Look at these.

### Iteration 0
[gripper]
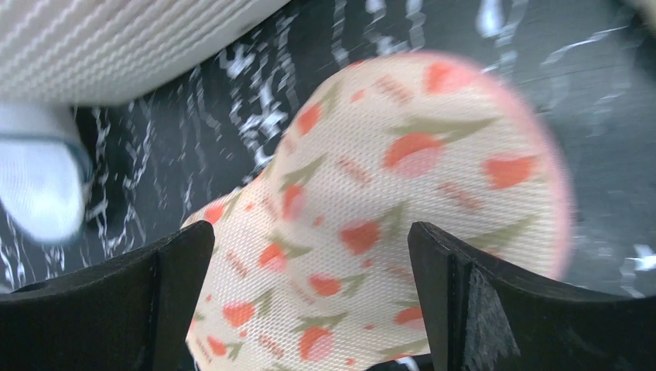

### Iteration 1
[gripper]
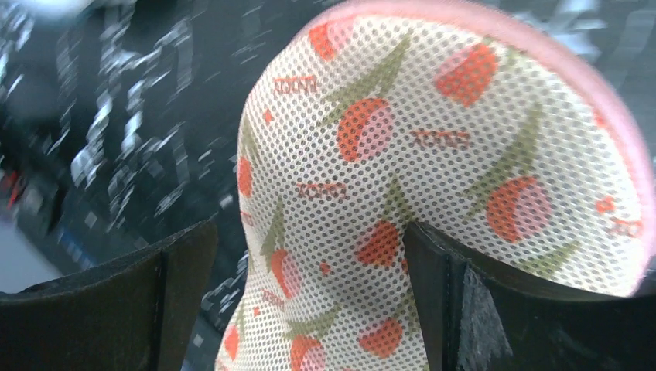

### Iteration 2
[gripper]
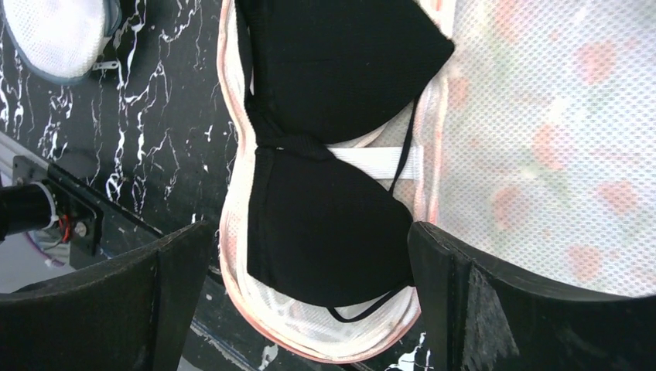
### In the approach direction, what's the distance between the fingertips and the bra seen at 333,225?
0.051m.

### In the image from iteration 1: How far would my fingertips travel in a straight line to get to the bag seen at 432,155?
0.061m.

